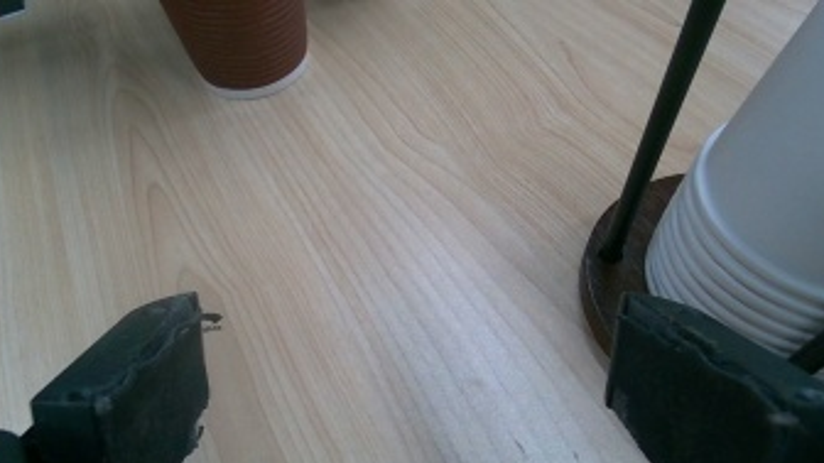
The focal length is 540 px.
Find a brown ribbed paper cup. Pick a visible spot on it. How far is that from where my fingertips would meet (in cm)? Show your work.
Where the fingertips would meet: pixel (406, 324), depth ≈ 11.2 cm
Brown ribbed paper cup: pixel (244, 35), depth ≈ 26.0 cm
Ahead = object depth − fingertip depth = 26.0 − 11.2 = 14.8 cm
Right of the fingertips ≈ -6.8 cm
Down from the fingertips ≈ -13.3 cm
Total distance = √(ahead² + right² + down²) = √(14.8² + (-6.8)² + (-13.3)²) = 21.0 cm
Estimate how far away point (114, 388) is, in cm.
6.4
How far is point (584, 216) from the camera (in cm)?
22.0
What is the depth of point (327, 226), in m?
0.232
